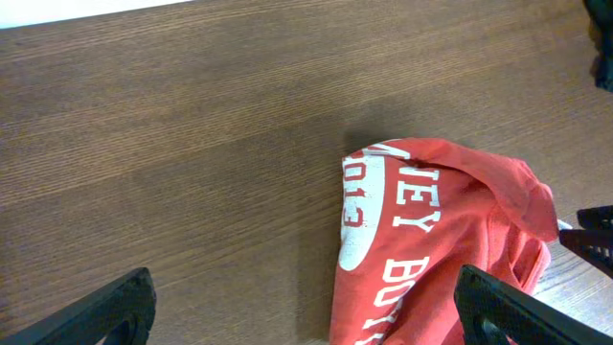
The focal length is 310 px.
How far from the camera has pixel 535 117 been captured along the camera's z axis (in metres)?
0.392

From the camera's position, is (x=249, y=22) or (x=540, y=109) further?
(x=540, y=109)

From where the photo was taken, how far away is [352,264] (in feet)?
0.841

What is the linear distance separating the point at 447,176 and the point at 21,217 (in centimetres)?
35.4

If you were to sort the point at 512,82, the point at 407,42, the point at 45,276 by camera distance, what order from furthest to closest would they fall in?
the point at 512,82, the point at 407,42, the point at 45,276

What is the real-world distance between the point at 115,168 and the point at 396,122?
0.278 m

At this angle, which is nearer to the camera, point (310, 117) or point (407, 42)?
point (310, 117)

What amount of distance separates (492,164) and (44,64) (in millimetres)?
396

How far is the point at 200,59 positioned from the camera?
29.8 cm

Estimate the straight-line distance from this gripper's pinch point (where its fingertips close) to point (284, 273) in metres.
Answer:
0.202

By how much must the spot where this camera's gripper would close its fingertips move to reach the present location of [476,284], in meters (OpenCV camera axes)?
(0.048, -0.003, -0.010)

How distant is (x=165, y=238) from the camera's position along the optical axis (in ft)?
0.878

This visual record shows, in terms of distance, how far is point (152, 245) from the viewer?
26.4 cm

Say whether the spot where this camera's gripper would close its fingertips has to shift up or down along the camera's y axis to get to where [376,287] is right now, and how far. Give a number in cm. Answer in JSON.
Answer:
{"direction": "down", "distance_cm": 5.9}

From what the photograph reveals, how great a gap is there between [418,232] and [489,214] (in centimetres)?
7.8

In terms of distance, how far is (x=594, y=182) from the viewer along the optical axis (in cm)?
39.9

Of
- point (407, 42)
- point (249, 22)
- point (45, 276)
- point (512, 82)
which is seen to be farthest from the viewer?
point (512, 82)

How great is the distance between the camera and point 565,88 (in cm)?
41.3

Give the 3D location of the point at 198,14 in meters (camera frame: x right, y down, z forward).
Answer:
(-0.107, -0.156, 0.304)

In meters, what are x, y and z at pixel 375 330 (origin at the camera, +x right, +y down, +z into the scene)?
(0.057, 0.131, 0.259)

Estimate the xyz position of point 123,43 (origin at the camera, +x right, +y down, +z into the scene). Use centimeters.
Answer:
(-16.9, -11.9, 28.3)

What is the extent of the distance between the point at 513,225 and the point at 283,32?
0.965 ft

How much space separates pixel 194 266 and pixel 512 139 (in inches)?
15.17

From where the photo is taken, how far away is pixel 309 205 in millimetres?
303

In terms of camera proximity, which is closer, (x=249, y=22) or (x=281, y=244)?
(x=281, y=244)

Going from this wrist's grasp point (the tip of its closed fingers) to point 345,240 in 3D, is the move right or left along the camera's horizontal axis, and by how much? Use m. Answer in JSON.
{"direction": "right", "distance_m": 0.033}

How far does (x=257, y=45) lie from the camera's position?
314 mm
